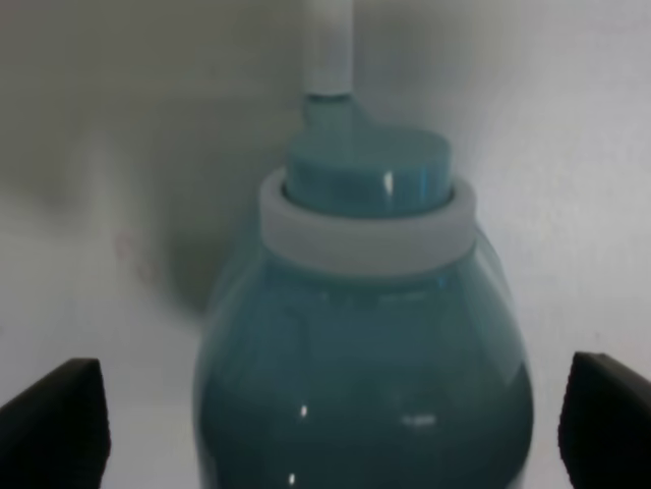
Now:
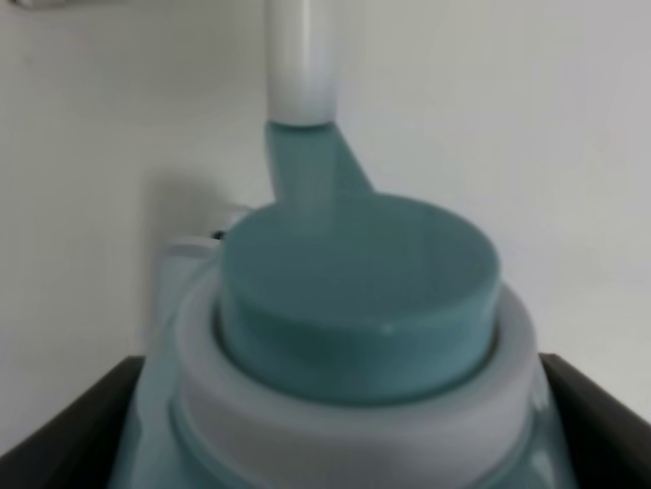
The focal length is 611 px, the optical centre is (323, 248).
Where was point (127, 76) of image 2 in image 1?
out of view
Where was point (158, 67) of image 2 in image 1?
out of view
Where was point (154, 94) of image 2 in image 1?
out of view
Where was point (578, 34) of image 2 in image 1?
out of view
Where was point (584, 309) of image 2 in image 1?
[555, 91]
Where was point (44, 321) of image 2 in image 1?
out of view
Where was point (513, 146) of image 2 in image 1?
out of view
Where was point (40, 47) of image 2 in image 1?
out of view
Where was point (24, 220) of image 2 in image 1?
out of view
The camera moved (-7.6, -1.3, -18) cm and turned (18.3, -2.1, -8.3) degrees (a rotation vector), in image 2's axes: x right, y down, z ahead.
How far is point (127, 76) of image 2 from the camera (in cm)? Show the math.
Match in image 1: out of view, so can't triangulate
Depth by eye ~ 34.9 cm
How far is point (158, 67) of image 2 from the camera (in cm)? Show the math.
Match in image 1: out of view, so can't triangulate
Depth by eye ~ 34.6 cm
